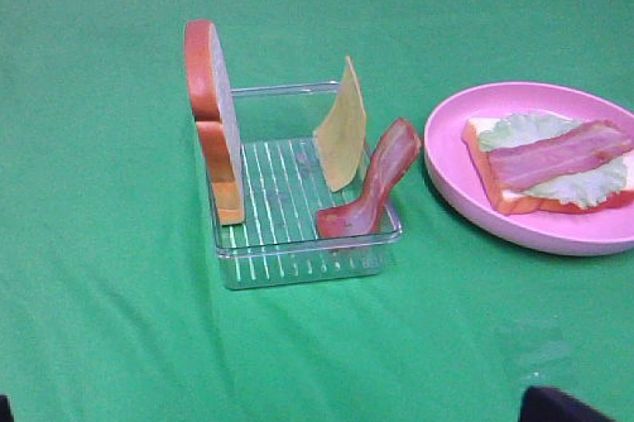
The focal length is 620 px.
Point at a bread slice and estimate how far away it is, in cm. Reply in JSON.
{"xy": [207, 73], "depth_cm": 41.0}
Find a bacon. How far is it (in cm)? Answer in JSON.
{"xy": [586, 147], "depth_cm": 52.9}
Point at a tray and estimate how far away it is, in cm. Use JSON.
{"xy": [277, 248], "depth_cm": 43.4}
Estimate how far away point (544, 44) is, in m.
0.693
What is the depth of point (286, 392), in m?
0.410
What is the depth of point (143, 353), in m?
0.428
